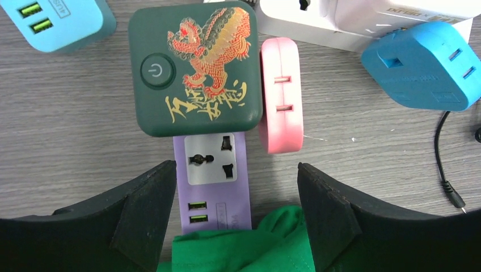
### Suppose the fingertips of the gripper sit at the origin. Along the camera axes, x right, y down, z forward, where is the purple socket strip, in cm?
(-1.6, 1.6, 2.0)

